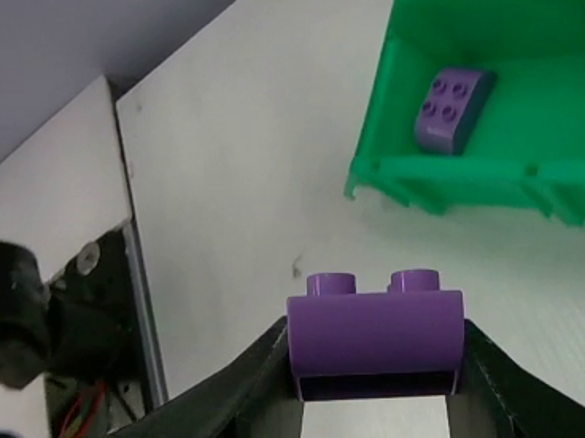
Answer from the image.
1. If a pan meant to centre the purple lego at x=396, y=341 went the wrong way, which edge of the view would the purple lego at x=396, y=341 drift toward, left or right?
right
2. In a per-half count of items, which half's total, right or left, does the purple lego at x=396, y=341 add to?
right
